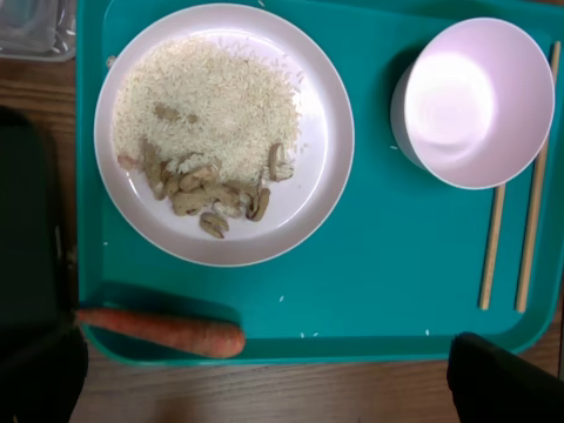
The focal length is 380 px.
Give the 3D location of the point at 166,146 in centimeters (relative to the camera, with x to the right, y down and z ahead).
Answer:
(-8.2, -4.6, 26.9)

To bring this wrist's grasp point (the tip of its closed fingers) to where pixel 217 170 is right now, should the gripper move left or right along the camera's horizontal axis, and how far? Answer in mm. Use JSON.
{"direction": "left", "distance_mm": 43}

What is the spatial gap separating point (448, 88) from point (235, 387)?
1.003 ft

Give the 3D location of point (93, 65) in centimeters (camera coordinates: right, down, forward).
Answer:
(-13.1, -10.1, 25.9)

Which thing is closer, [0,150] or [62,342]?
[62,342]

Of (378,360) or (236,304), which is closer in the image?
(236,304)

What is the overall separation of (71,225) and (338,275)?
0.216 meters

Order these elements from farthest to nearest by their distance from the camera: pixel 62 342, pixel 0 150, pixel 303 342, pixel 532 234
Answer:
1. pixel 532 234
2. pixel 303 342
3. pixel 0 150
4. pixel 62 342

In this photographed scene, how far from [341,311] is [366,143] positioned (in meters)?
0.144

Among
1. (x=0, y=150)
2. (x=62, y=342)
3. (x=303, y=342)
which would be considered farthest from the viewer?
(x=303, y=342)

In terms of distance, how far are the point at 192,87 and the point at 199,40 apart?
0.034m

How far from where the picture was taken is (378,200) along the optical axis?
32.0 centimetres

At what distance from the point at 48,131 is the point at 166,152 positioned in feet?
0.289

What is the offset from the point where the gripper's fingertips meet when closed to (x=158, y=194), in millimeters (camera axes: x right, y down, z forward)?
(-87, -47, 182)

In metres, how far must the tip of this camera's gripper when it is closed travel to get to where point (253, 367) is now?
0.254

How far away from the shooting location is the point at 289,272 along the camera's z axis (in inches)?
12.45

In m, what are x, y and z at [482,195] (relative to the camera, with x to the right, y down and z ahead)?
(0.175, -0.014, 0.338)

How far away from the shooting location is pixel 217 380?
324 mm

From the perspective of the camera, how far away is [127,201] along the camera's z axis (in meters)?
0.271

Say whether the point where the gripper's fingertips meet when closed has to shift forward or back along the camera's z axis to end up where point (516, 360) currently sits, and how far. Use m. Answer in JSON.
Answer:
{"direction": "back", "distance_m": 0.018}

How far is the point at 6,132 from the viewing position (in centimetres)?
26.1

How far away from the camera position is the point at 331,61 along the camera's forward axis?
0.296 meters

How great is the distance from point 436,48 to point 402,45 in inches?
1.25

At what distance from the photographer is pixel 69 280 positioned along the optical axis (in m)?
0.284

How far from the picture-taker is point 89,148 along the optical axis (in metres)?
0.265

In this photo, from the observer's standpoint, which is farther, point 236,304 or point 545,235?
point 545,235

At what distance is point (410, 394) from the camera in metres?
0.363
